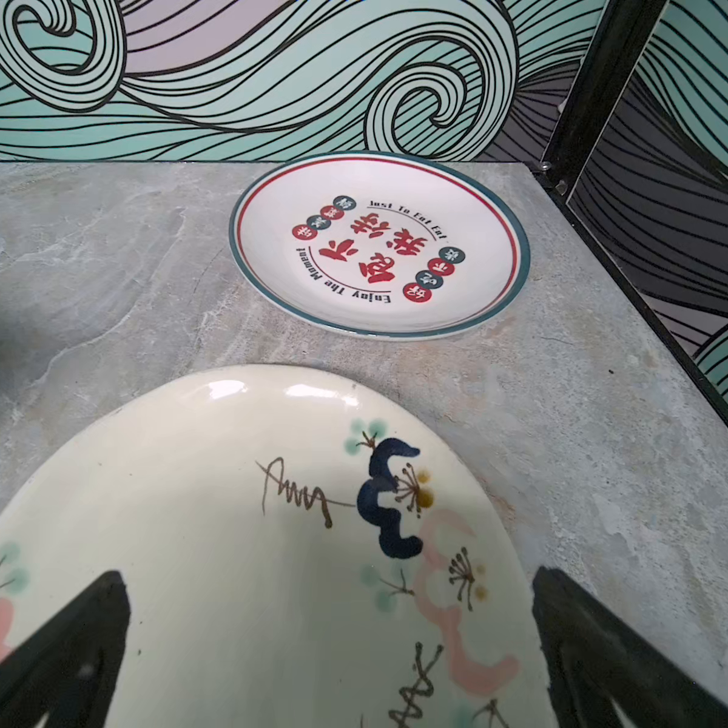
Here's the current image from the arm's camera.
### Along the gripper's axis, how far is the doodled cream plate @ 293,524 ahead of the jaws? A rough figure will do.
6 centimetres

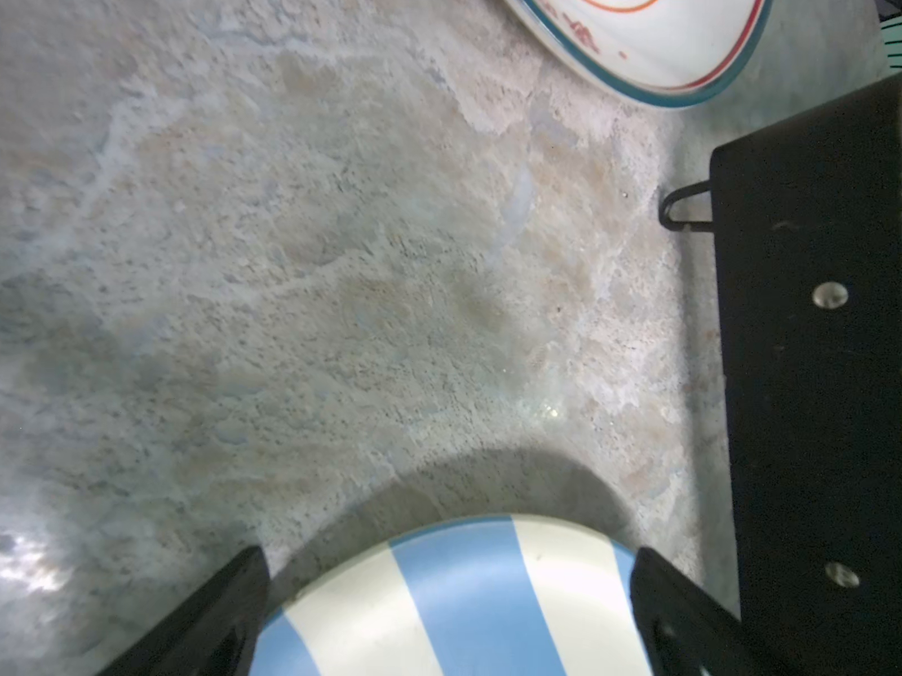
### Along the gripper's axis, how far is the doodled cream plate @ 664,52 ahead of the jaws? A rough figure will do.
12 centimetres

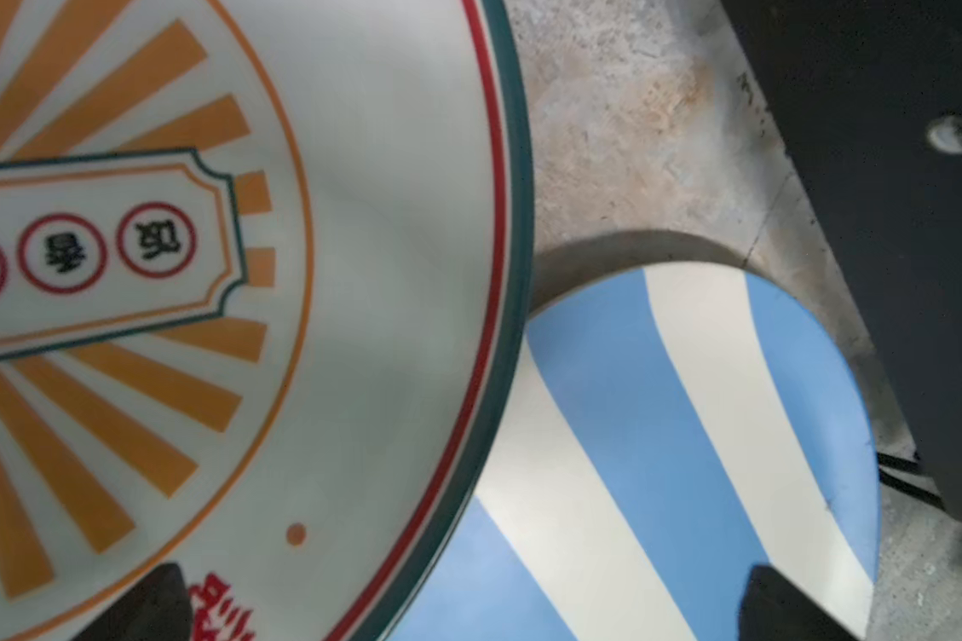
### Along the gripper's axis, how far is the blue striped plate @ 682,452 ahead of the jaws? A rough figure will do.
6 centimetres

